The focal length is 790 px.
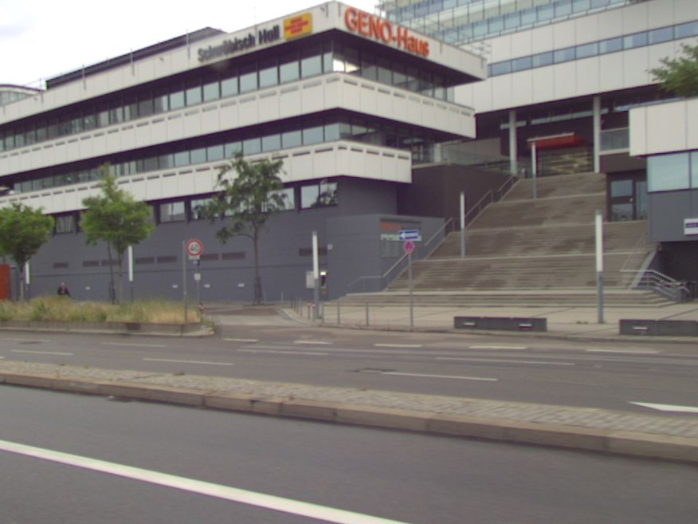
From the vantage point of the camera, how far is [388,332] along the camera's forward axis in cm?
2522

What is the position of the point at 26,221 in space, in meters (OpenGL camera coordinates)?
(-16.45, 2.03, -39.15)

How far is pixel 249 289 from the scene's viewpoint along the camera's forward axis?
5502cm

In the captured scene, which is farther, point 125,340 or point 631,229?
point 631,229

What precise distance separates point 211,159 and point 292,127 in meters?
6.12

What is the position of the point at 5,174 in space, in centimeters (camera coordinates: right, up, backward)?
(-3192, 796, -7135)

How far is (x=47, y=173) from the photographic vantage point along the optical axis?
7270 cm

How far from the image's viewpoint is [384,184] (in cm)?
5419

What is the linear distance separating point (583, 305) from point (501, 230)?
1471 centimetres

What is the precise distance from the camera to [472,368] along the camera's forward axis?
14657mm

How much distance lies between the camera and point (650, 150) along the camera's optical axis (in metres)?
40.7

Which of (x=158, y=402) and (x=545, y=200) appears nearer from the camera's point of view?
(x=158, y=402)

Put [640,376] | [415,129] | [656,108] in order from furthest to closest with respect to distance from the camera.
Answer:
[415,129], [656,108], [640,376]

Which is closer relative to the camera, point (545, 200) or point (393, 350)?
point (393, 350)

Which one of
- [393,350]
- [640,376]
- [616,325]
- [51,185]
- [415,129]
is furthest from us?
[51,185]

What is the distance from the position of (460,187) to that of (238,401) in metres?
46.6

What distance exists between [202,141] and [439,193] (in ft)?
59.5

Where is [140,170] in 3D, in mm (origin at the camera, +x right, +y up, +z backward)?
(-15959, 6788, -59491)

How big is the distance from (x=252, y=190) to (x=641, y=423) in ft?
142

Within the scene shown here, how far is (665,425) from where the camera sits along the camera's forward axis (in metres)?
7.31

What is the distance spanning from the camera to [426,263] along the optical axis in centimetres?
4843

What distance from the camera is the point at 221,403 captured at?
33.4ft

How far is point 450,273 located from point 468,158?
1391 inches
